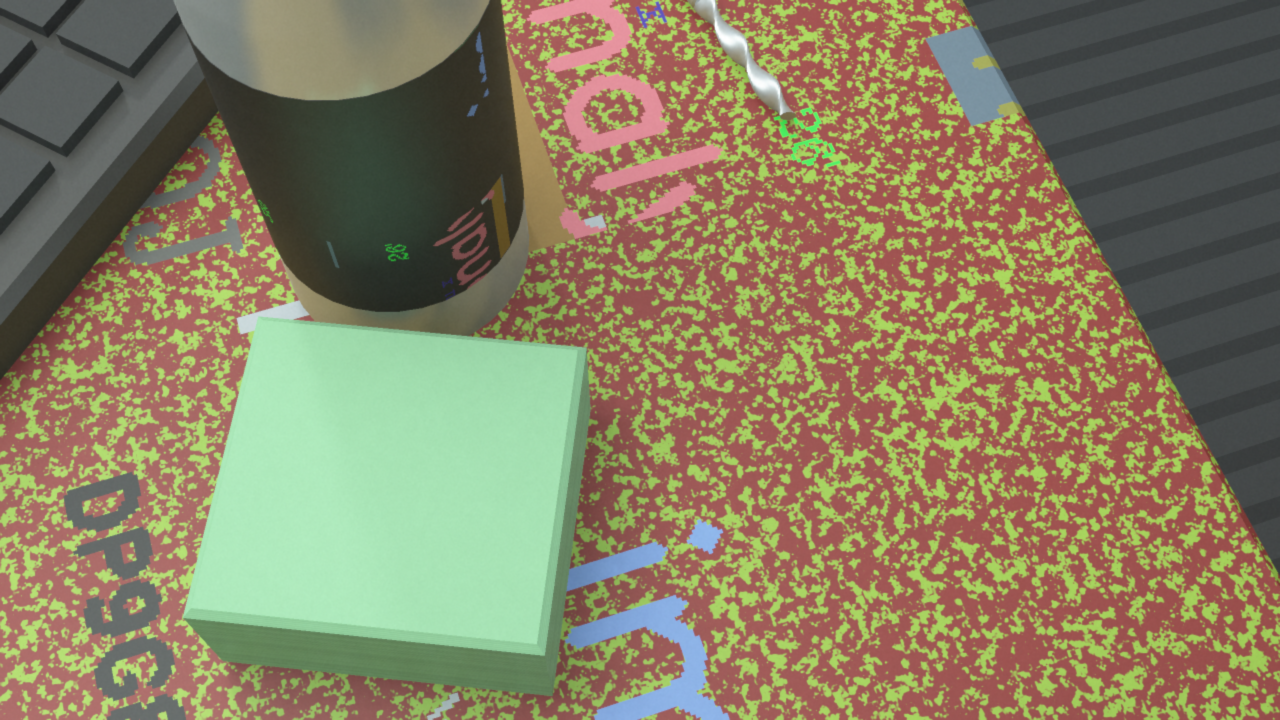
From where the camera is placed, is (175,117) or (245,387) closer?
(245,387)

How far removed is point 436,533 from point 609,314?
0.060 m

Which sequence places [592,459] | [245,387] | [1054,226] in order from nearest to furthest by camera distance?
1. [245,387]
2. [592,459]
3. [1054,226]

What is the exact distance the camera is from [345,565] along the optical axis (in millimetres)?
212

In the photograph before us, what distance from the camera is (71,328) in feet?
0.844

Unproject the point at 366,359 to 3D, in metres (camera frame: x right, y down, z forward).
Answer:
(-0.042, 0.000, 0.226)

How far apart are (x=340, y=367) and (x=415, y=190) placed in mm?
31

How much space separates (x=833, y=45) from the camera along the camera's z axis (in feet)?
0.935

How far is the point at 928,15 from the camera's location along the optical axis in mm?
288

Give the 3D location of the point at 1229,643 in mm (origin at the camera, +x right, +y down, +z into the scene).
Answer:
(92, 44, 233)

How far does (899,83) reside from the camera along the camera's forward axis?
0.922 feet

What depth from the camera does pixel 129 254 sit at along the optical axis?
0.865ft

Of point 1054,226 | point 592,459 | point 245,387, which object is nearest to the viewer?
point 245,387

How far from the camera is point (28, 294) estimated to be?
24.7 centimetres

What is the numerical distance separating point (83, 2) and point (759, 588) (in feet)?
0.528

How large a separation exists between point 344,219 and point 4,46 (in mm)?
90

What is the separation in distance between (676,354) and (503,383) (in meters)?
0.041

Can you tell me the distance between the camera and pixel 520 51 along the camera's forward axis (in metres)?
0.284

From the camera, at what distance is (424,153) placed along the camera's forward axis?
0.679 ft

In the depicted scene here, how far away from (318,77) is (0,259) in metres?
0.091

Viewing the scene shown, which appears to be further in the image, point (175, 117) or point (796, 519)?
point (175, 117)

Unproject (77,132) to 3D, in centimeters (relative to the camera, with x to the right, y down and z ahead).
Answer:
(-9.6, -3.9, 25.6)
